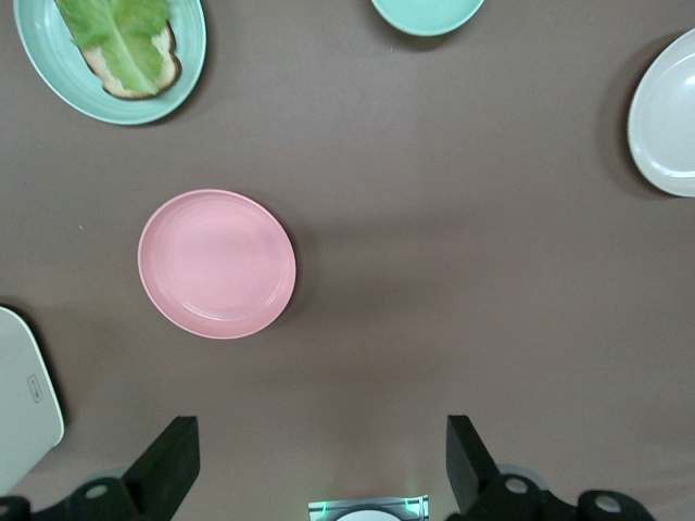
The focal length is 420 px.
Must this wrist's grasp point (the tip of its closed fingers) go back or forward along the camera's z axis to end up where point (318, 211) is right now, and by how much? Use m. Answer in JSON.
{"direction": "forward", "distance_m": 0.373}

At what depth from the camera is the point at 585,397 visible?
24.56 inches

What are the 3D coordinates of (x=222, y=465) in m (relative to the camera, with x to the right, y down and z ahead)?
(-0.200, 0.310, 0.649)

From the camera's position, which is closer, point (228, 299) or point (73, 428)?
point (228, 299)

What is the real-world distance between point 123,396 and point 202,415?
0.12 m

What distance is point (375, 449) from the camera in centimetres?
64.4

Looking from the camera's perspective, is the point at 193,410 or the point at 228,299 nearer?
the point at 228,299

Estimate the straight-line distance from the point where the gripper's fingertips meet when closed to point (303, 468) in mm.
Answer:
554

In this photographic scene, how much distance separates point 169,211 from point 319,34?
275mm

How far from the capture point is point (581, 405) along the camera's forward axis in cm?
62.8

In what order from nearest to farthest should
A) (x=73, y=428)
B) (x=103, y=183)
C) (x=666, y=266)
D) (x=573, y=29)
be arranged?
(x=573, y=29) < (x=103, y=183) < (x=666, y=266) < (x=73, y=428)

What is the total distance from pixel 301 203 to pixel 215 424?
0.36 meters

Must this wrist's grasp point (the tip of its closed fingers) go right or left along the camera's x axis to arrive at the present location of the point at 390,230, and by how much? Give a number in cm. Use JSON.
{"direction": "right", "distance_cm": 6.1}

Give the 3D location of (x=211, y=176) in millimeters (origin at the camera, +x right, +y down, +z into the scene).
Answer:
(-174, -111, 523)

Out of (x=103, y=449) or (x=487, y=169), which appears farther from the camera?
(x=103, y=449)

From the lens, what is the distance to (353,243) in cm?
55.0

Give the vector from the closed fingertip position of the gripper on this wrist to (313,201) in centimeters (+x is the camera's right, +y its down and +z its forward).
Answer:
(-3.7, -14.3, 36.9)

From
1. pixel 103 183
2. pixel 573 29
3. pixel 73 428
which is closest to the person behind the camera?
pixel 573 29

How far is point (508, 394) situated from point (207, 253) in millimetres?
474

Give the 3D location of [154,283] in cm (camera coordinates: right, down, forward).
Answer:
(-25.6, 2.4, 54.6)

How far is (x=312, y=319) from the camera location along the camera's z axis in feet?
1.91

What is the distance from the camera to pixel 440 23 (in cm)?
44.8

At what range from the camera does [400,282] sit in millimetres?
567

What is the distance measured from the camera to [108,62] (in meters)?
0.45

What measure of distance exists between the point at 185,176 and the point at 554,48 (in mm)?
467

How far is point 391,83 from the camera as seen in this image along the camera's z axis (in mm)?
494

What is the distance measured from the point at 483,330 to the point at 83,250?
0.55 meters
